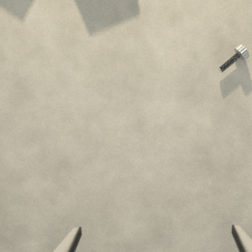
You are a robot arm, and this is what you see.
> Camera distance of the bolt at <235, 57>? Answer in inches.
The depth is 15.0 in.
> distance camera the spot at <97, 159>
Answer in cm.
Around 45.5 cm.
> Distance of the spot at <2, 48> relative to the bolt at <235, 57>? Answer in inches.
About 13.6 in, straight-line.
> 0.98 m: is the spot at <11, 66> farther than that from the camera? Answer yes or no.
no
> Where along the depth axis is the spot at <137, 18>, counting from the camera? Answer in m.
I'd estimate 0.393 m.
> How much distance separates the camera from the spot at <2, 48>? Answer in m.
Somewhere near 0.420 m.
